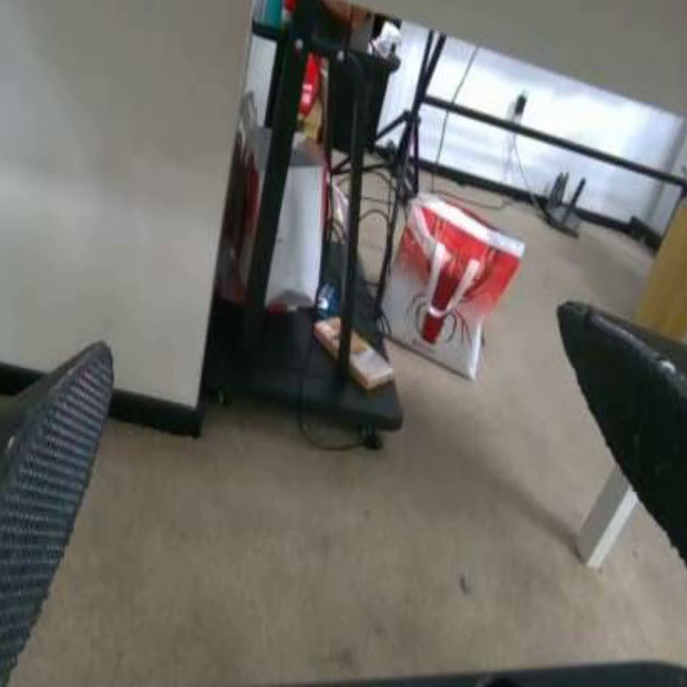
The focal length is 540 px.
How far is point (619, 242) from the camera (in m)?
2.907
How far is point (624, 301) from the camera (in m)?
2.210
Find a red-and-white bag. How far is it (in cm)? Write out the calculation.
Position in the image: (454, 267)
Edges: (393, 264), (495, 304)
Apparent size = sqrt((495 - 393)^2 + (304 - 264)^2) = 110 px
Physical size: about 25.9 cm
Distance from the camera = focal length * physical size / apparent size = 540 * 25.9 / 110 = 127.1 cm
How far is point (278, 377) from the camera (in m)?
1.070
